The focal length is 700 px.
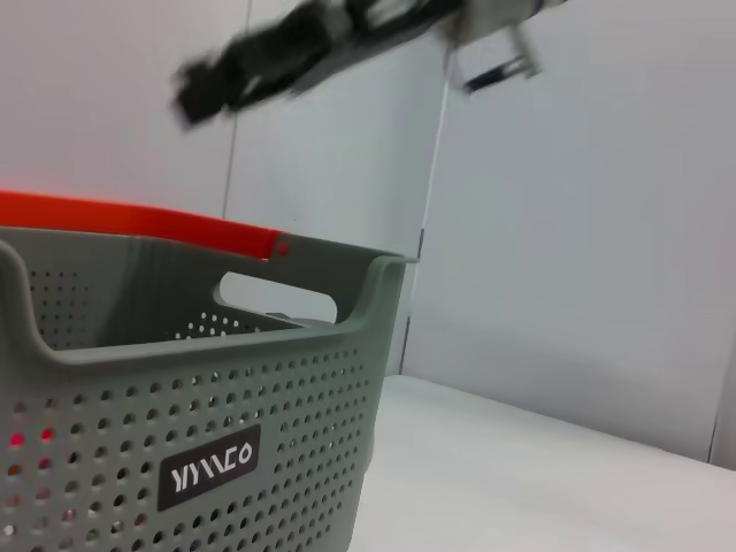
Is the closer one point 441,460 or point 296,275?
point 296,275

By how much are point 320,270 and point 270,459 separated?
178 millimetres

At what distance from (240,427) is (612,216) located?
0.668 metres

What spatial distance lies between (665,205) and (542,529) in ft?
1.490

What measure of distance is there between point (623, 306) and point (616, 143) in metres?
0.197

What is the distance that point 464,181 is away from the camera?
941 millimetres

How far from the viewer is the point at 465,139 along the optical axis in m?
0.938

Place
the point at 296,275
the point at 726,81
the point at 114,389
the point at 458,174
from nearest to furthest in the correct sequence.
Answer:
the point at 114,389
the point at 296,275
the point at 726,81
the point at 458,174

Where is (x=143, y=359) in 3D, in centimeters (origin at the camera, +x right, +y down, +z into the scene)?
(-7.6, 2.8, 24.7)

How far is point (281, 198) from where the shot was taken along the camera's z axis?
2.294 feet

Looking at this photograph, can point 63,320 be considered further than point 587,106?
No

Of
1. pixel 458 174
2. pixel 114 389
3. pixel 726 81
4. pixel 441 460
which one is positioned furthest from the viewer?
pixel 458 174

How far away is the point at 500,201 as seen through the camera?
91.8cm

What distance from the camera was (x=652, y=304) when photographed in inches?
32.85

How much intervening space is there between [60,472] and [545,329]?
2.430 feet

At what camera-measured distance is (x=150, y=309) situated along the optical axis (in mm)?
545

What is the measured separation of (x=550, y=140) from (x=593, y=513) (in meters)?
0.477

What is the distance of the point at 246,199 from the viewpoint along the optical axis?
657 millimetres

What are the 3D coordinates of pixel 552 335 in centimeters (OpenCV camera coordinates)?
(24.3, 7.0, 89.1)

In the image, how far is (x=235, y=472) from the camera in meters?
0.308

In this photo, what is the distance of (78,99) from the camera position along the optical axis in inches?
19.50

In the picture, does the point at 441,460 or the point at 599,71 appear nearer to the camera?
the point at 441,460

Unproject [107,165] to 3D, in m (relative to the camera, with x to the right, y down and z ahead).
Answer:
(-0.189, -0.086, 0.525)
